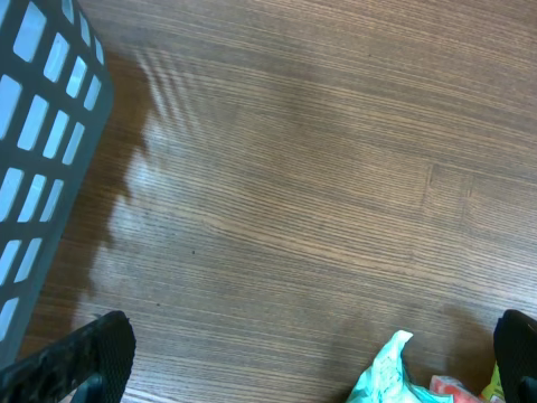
Check whether the pale green packet at column 384, row 385 lies right of the TCP.
Answer: yes
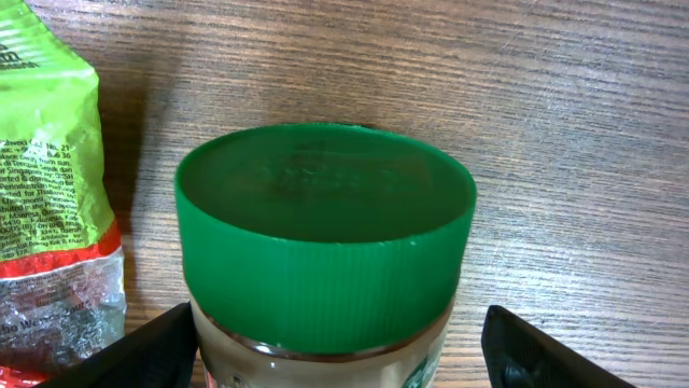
Check whether the green packet lies right of the TCP.
Answer: no
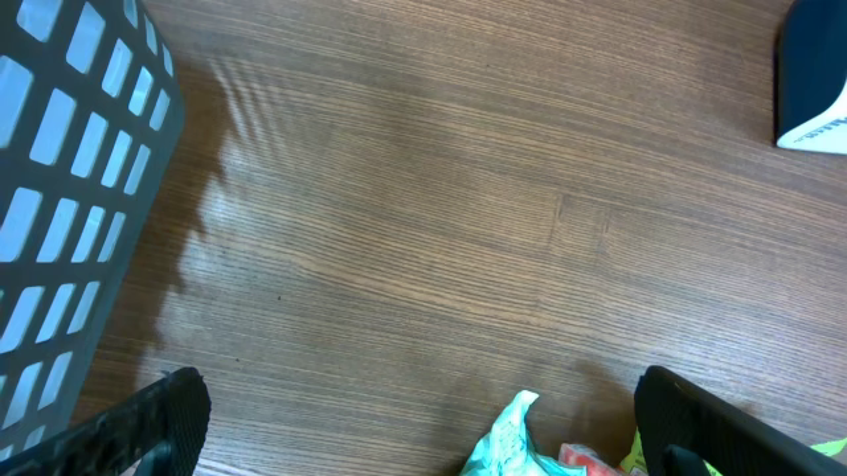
Check whether the pale green packet at column 504, row 455 lies right of the TCP.
Answer: yes
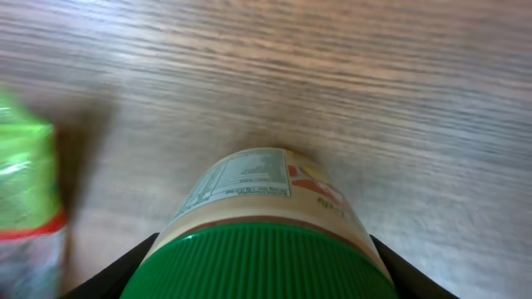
Check whether the pale green packet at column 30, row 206 lies right of the TCP.
Answer: no
